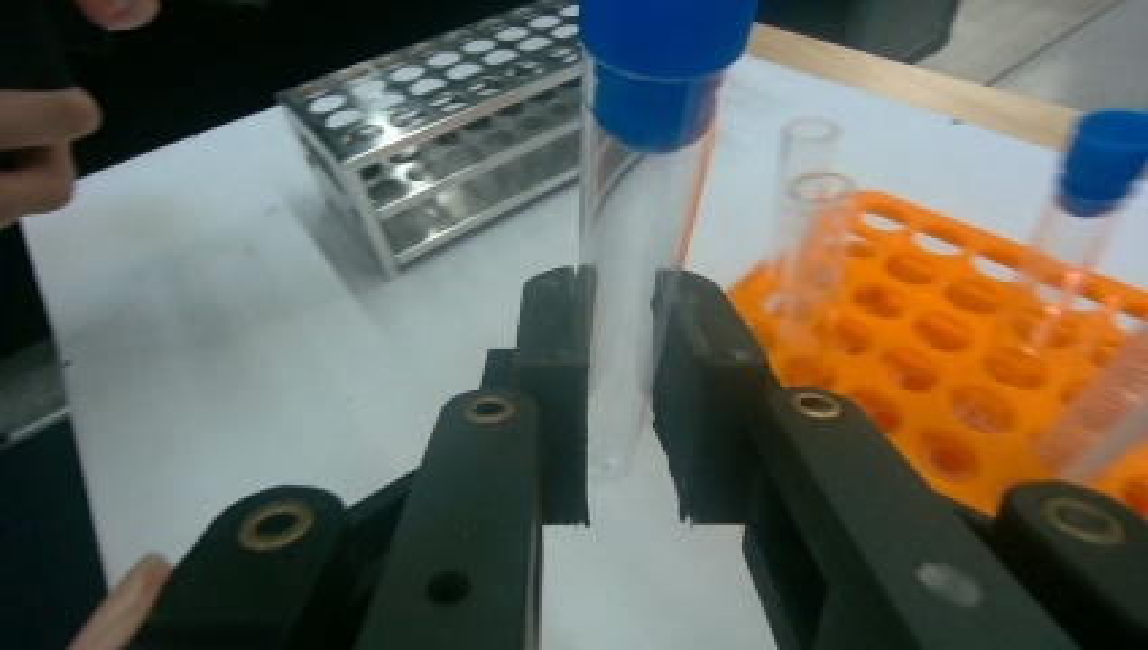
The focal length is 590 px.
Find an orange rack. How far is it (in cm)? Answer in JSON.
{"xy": [962, 399], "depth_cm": 18.1}
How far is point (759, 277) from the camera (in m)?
0.223
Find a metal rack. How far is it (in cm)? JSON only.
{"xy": [437, 128], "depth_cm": 28.4}
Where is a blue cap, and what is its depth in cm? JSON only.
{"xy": [1106, 158], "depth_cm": 12.6}
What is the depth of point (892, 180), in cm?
33.7
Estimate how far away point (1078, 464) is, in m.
0.152
